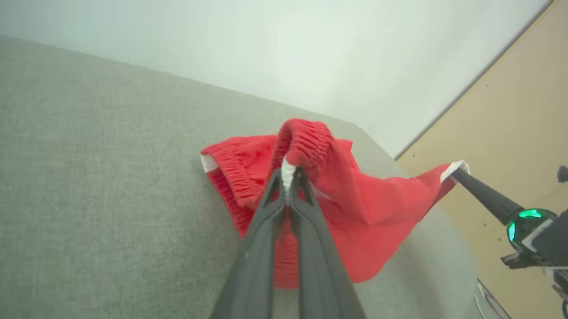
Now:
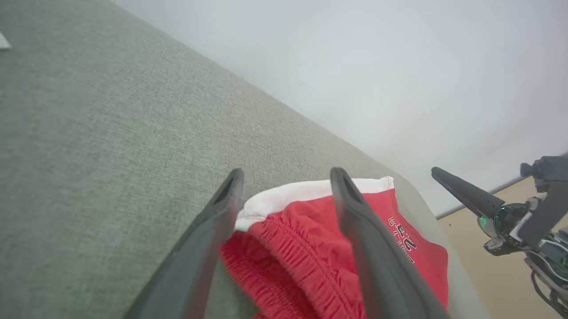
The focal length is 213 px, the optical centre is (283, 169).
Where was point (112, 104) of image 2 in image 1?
out of view
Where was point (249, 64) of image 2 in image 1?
[147, 61]
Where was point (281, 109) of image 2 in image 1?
[174, 93]
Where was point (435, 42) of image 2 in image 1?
out of view
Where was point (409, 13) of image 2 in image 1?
out of view
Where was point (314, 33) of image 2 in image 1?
[201, 15]
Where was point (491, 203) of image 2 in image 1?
moved
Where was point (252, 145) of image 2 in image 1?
[121, 127]
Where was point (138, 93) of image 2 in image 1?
out of view
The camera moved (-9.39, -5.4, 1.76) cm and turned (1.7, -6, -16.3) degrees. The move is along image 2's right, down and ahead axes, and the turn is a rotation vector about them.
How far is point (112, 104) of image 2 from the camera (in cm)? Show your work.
Match in image 1: out of view, so can't triangulate
Depth ≈ 13.9 cm
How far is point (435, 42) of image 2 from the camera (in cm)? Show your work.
Match in image 1: out of view, so can't triangulate
Depth ≈ 47.4 cm
